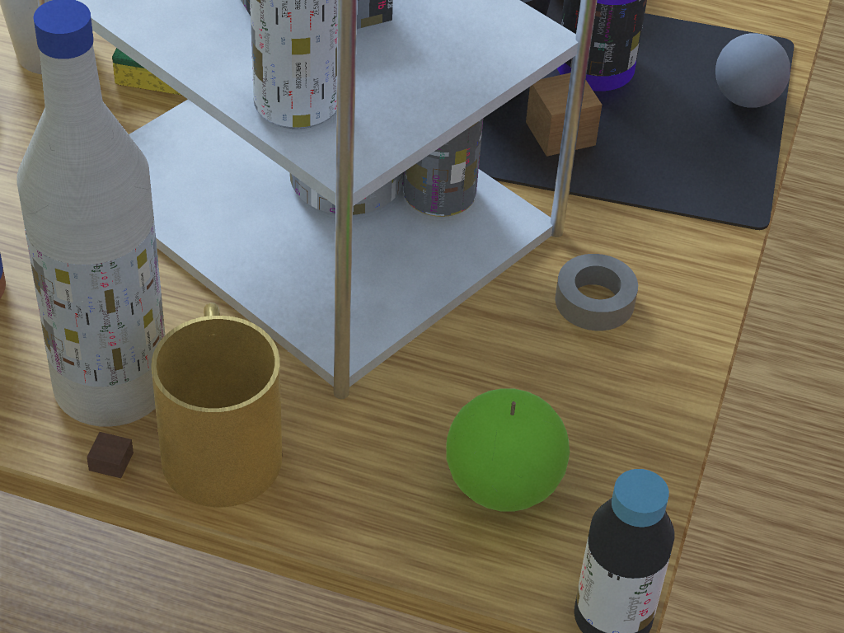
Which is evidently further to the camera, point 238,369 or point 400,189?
point 400,189

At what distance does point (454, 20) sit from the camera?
114.4cm

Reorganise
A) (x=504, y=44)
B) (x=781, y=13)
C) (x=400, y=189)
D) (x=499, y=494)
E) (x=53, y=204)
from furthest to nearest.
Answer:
(x=781, y=13) > (x=400, y=189) > (x=504, y=44) > (x=499, y=494) > (x=53, y=204)

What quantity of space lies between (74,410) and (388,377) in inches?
8.11

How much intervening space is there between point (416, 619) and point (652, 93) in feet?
2.813

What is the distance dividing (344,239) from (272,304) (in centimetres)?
16.4

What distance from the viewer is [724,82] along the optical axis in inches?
52.82

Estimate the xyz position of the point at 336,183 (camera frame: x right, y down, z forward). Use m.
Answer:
(-0.049, -0.077, 1.014)

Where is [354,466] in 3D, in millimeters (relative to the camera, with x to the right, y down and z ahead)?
(-43, 96, 1117)

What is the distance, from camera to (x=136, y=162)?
1.007 meters

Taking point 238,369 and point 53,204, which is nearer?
point 53,204

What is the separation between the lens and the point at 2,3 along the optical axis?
4.323 ft

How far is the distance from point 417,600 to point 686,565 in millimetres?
1087

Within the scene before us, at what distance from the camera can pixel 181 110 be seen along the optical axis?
4.343 ft

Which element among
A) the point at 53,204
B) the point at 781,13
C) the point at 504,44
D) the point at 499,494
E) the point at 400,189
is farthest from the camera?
the point at 781,13

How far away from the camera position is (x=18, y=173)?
1.012 meters

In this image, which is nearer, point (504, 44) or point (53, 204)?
point (53, 204)

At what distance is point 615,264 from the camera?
1.222 metres

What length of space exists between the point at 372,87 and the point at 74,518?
1141 millimetres

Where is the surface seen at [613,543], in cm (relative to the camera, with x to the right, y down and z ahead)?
(10.6, 12.6, 97.1)

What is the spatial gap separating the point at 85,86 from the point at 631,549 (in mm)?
392

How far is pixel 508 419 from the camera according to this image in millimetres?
1058

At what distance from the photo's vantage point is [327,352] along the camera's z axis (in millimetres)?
1167
